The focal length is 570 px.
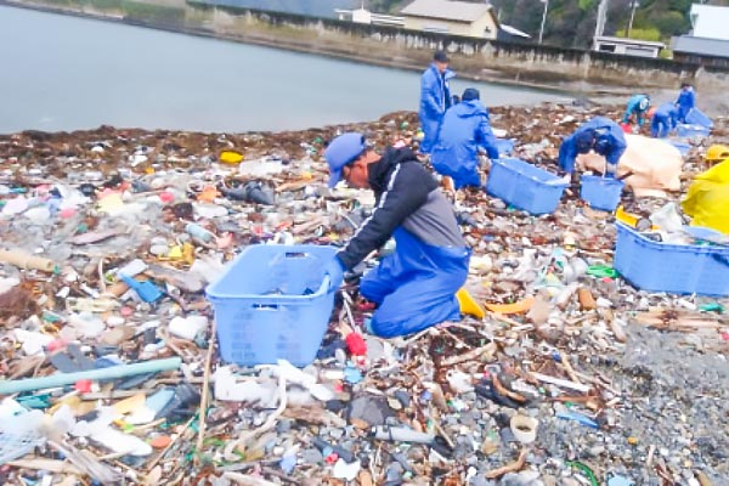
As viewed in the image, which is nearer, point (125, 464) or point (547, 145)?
point (125, 464)

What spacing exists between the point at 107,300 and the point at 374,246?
2.16 m

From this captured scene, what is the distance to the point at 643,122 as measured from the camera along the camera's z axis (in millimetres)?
13016

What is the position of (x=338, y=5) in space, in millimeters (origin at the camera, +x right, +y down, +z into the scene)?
(-3053, -27759, 66062)

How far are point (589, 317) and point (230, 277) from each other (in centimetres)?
270

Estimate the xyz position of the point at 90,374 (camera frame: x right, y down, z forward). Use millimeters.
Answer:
(-1517, 730, 3129)

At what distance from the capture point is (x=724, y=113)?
19.6 metres

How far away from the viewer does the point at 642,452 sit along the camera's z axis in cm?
293

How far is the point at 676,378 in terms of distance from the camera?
11.6 ft

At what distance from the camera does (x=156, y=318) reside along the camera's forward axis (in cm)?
397

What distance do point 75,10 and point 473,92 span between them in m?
40.9

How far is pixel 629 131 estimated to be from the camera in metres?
11.7

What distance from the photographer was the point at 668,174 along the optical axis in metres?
7.89

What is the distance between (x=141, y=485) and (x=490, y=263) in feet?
11.8

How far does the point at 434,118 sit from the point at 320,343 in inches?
240

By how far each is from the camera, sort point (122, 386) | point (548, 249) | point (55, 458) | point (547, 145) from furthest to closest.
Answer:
point (547, 145) > point (548, 249) > point (122, 386) > point (55, 458)

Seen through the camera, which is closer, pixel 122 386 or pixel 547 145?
pixel 122 386

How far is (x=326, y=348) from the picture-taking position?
11.6 feet

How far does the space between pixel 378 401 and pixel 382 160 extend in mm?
1396

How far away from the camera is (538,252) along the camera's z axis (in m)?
5.62

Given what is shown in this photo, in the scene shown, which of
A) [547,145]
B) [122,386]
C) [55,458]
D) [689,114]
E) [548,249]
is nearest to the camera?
[55,458]

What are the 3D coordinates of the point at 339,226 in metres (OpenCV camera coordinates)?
(-0.26, -0.17, 5.80)

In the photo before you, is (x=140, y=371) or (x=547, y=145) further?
(x=547, y=145)
